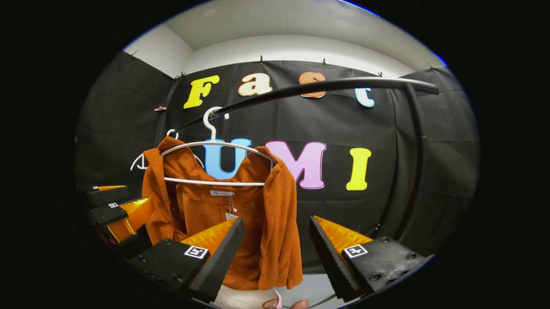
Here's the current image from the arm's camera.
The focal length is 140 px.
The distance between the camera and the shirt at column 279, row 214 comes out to 280 mm.
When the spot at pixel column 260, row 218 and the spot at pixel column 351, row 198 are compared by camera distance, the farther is the spot at pixel column 351, row 198.
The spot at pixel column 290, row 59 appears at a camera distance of 896 mm.
